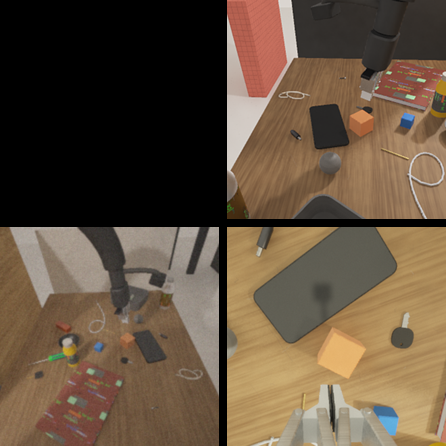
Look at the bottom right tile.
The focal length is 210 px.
How far is it from the block seen at [387, 418] over to the plug seen at [264, 238]? Use inches. -> 10.1
Can you tell if the cube seen at [340, 353] is more than 22 inches away from the camera? (Y/N) -> N
So how far away from us is the plug seen at [264, 238] in this picture? Use inches. -> 8.8
Find the real distance, not the image one, between the cube seen at [340, 353] and the key seen at [403, 334]. Use inches. -> 3.5
the camera and the key seen at [403, 334] less than 20 inches apart? (Y/N) -> Y
